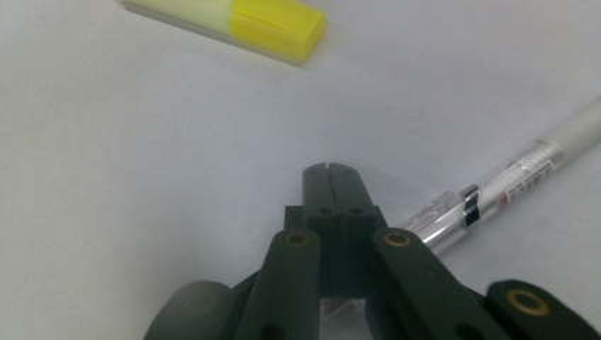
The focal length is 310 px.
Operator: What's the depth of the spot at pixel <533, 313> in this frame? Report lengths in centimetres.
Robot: 5.0 cm
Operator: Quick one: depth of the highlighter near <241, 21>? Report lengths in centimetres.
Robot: 14.0 cm
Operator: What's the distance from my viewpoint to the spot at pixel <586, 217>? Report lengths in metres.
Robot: 0.104 m
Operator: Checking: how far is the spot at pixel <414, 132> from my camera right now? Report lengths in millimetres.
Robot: 123 mm
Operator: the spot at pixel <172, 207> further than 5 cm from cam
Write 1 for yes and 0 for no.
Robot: 1
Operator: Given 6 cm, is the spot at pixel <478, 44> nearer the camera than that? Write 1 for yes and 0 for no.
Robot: 0
